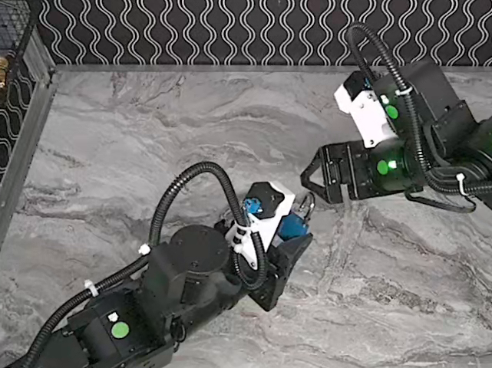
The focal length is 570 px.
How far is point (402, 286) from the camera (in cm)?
92.4
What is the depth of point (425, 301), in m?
0.908
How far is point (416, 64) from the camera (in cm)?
56.6
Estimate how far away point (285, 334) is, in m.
0.875
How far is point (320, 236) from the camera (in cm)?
97.8
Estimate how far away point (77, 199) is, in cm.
103.8
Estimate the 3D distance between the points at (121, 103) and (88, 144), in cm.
11.4
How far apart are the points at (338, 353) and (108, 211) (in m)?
0.457
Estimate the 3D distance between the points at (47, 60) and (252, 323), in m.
0.725
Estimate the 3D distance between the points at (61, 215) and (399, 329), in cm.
59.8
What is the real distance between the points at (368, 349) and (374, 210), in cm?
24.2
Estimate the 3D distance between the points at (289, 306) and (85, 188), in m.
0.433
